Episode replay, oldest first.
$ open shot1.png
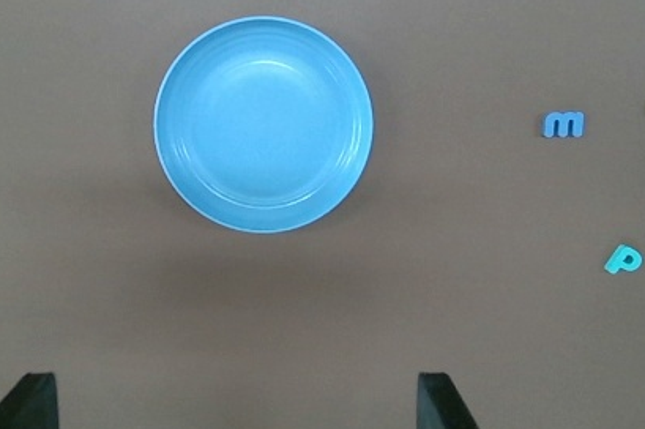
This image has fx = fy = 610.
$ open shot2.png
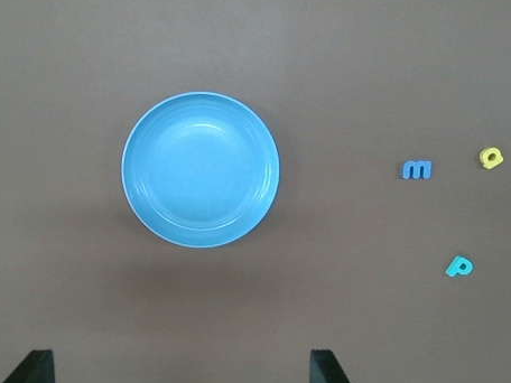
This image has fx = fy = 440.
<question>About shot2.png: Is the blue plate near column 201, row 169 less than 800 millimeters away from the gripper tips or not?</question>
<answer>Yes.</answer>
